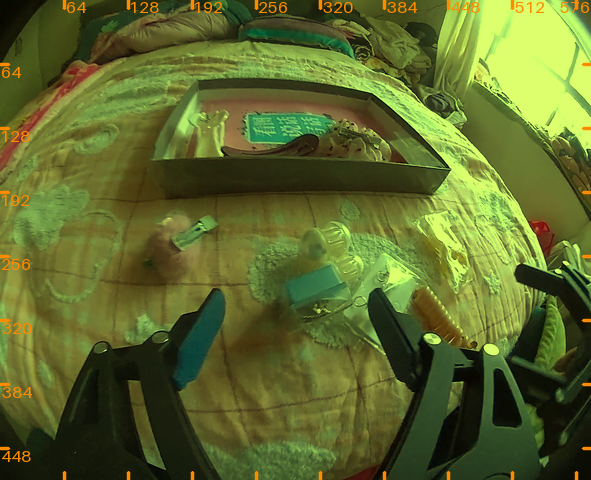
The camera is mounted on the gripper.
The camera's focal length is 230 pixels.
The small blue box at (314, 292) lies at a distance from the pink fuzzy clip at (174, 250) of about 3.1 inches.
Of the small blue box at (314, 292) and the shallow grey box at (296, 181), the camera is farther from the shallow grey box.
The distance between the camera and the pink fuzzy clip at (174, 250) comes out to 4.6 inches.
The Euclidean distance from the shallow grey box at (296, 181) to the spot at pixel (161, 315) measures 5.6 inches.
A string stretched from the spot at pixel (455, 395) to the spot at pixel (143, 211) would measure 12.3 inches.
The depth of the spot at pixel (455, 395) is 4.9 inches.
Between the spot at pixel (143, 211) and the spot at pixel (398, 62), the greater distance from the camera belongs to the spot at pixel (398, 62).
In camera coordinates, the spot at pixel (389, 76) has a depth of 23.7 inches.
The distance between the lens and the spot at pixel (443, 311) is 5.7 inches.
